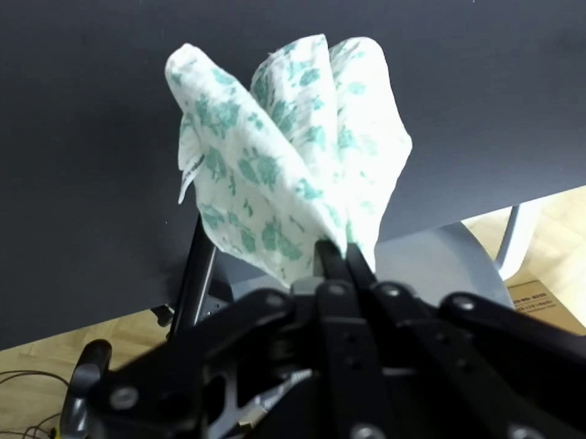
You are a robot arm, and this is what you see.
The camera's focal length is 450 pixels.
closest to lens, the surface at (x=435, y=253) or the towel at (x=261, y=165): the towel at (x=261, y=165)
Euclidean the bar at (x=195, y=278)–the surface at (x=484, y=149): 41.7cm
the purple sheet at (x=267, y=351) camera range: purple sheet not visible
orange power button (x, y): no orange power button visible
